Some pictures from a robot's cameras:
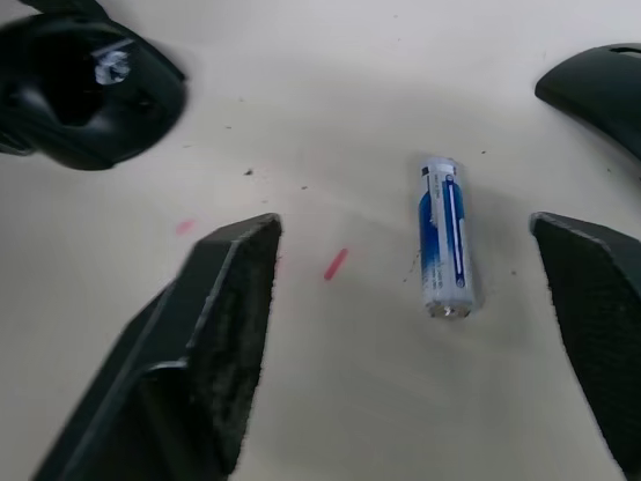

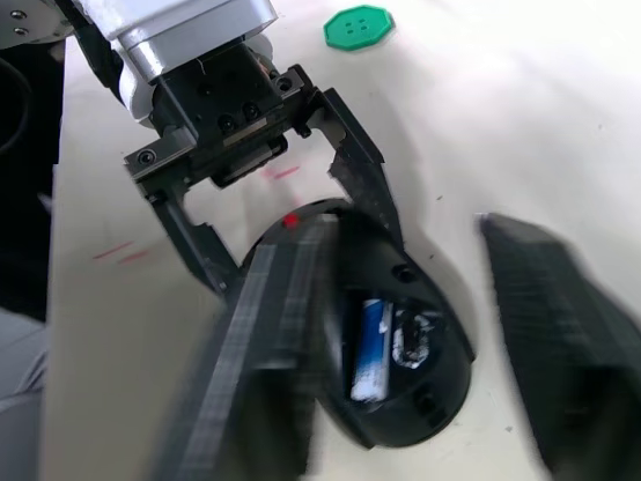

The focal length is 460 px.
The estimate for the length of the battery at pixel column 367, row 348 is 34 millimeters.
